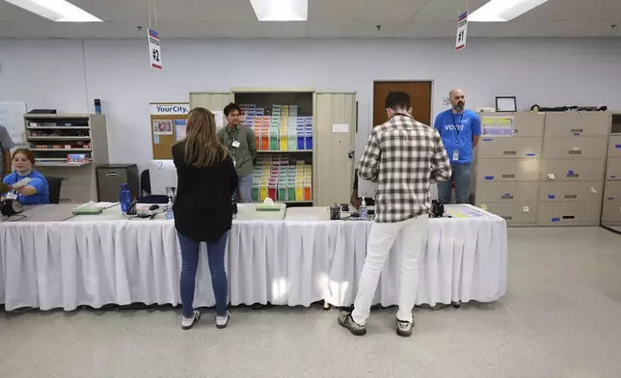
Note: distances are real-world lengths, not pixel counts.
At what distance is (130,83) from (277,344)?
5080mm

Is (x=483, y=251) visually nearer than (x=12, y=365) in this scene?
No

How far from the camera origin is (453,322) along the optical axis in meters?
2.88

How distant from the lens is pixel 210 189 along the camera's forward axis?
253 centimetres

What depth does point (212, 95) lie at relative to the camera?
554 cm

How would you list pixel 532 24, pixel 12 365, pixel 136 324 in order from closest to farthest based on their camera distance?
pixel 12 365 → pixel 136 324 → pixel 532 24

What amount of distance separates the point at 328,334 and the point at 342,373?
1.45 ft

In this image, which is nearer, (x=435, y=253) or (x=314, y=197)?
(x=435, y=253)

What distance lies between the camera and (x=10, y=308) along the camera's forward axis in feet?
9.59

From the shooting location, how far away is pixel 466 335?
8.92 ft

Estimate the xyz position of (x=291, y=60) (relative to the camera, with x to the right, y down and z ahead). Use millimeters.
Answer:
(-290, -1985, 6039)

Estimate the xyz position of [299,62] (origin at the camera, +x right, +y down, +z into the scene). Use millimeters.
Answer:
(-171, -1957, 6043)

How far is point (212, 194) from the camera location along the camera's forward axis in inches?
100.0

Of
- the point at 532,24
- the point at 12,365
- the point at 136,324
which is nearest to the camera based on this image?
the point at 12,365

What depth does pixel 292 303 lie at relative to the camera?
2.98m

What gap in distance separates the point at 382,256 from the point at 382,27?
12.6 ft

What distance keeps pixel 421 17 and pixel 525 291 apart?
3361mm

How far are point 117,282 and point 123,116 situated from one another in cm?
401

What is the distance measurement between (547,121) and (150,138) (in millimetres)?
5932

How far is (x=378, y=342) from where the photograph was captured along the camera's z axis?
262cm

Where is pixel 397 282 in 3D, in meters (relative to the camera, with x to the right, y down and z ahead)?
(0.66, 0.71, 2.97)

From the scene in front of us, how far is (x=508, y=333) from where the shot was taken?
2746 mm
